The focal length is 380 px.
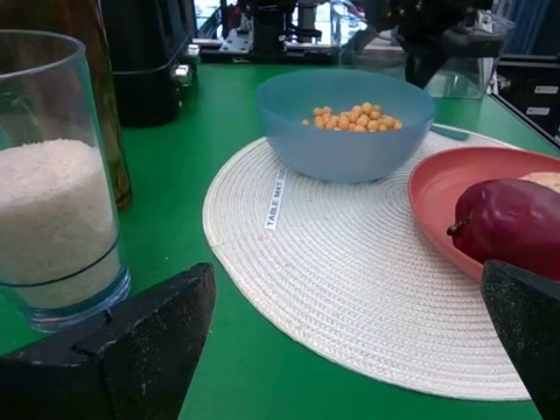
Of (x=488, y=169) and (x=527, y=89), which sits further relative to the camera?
(x=527, y=89)

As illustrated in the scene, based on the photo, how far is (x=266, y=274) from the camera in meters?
0.27

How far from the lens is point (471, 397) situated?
18.9 centimetres

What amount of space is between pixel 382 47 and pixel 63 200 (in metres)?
0.54

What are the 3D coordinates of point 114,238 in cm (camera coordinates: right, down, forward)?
(-9.4, 1.6, 22.5)

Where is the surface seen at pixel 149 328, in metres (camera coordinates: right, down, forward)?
(-0.025, 0.023, 0.075)

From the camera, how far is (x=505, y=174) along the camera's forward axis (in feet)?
1.12

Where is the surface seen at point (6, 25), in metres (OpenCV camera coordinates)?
(-0.153, -0.104, 0.227)

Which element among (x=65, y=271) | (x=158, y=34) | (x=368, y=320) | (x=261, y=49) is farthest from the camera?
(x=261, y=49)

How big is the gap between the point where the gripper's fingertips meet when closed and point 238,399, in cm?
12.6

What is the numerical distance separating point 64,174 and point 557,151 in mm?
501

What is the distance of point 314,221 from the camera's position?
0.31 metres

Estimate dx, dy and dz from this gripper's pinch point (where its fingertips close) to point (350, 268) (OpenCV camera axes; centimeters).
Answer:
(3.1, 2.2, 16.0)

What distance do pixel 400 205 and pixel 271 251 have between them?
12.7cm

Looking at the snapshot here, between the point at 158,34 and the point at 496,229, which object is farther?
the point at 158,34

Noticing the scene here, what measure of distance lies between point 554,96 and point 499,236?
70.4 centimetres

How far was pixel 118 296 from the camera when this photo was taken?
0.786 ft

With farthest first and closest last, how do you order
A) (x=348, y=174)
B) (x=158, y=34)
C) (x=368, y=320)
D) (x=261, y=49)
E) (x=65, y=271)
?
1. (x=261, y=49)
2. (x=158, y=34)
3. (x=348, y=174)
4. (x=368, y=320)
5. (x=65, y=271)

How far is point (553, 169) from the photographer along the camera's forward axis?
12.85 inches

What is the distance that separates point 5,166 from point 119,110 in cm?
31.5

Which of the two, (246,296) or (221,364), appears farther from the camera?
(246,296)

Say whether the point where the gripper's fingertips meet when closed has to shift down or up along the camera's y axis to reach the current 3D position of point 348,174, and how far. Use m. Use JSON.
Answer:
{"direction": "up", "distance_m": 0.051}

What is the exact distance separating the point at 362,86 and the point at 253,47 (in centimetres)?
35.9

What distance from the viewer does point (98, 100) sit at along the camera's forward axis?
0.27 m

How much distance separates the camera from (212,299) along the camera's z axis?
0.355 ft

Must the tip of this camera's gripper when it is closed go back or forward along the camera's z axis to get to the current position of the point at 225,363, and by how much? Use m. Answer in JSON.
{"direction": "forward", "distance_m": 0.106}

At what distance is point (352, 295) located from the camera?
0.25 metres
